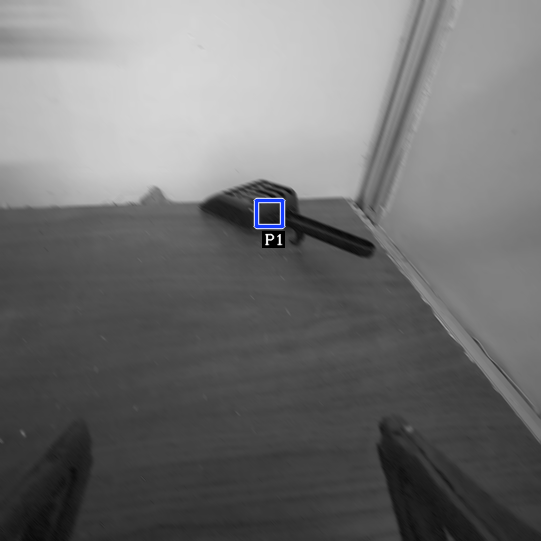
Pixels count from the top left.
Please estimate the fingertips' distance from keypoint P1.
Approximately 30.1 cm.
